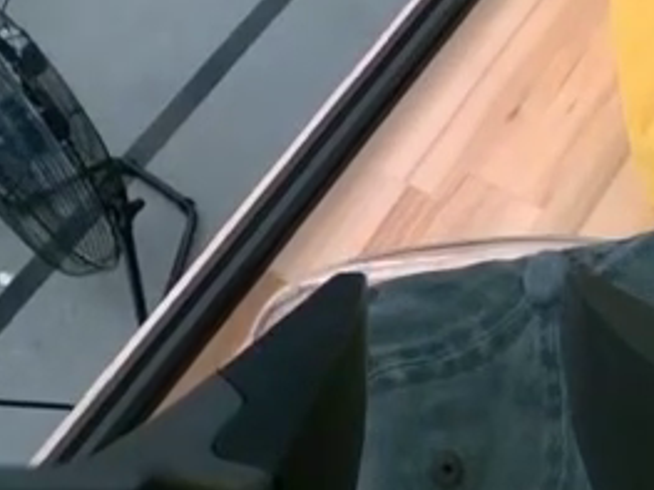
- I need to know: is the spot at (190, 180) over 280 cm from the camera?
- No
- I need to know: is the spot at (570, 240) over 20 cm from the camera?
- Yes
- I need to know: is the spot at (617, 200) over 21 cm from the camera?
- Yes
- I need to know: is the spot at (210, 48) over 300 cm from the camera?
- No
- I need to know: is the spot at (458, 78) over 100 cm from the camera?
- No
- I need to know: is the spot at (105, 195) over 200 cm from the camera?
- No
